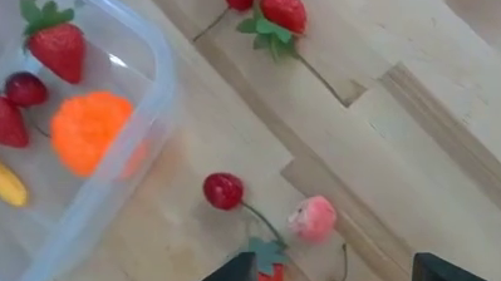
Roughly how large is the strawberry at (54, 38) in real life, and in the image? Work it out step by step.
Physical size: about 4.6 cm
Edge pixels: (49, 1), (59, 76)
Size in the image = sqrt((59 - 49)^2 + (76 - 1)^2) = 76 px
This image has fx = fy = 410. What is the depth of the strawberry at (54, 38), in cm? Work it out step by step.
Depth = focal length * physical size / size in the image = 410 * 4.6 / 76 = 24.8 cm
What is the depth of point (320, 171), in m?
0.253
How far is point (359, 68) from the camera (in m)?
0.253
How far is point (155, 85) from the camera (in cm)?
19.5
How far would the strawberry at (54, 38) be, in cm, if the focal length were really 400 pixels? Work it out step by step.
Depth = focal length * physical size / size in the image = 400 * 4.6 / 76 = 24.2 cm
